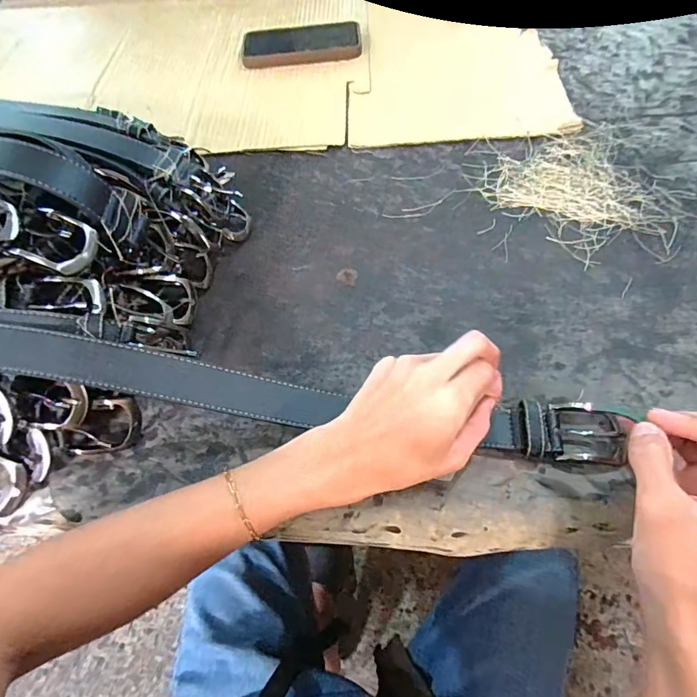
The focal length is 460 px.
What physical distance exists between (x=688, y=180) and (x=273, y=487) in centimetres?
50.4

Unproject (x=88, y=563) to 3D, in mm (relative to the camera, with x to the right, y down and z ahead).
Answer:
(-148, 122, 260)

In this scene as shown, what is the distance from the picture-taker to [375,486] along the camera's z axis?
0.967 feet

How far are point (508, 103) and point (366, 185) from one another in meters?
0.23

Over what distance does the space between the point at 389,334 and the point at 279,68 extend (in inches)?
18.18

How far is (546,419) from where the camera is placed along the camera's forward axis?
339mm

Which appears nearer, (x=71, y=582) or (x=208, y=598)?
(x=71, y=582)

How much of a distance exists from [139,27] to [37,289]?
0.63m

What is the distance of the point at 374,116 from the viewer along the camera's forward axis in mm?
565

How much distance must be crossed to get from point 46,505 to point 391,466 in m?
0.26

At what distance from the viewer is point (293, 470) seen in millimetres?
291

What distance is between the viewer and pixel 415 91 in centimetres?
58.9

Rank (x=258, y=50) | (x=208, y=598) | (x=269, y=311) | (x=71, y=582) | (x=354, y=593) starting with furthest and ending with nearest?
(x=354, y=593), (x=258, y=50), (x=208, y=598), (x=269, y=311), (x=71, y=582)

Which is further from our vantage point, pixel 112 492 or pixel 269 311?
pixel 269 311

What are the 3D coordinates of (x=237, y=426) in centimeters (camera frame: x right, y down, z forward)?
(-8.8, 6.1, 36.1)

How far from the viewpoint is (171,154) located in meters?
0.40

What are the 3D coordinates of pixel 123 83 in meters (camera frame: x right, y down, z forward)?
(-0.308, -0.363, 0.627)

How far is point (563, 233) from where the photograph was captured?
441 mm

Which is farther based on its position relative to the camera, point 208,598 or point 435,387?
point 208,598

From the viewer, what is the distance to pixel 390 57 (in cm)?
62.8

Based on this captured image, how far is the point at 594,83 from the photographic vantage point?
0.57 m

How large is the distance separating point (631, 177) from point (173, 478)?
51.9cm

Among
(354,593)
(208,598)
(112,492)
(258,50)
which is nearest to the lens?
(112,492)
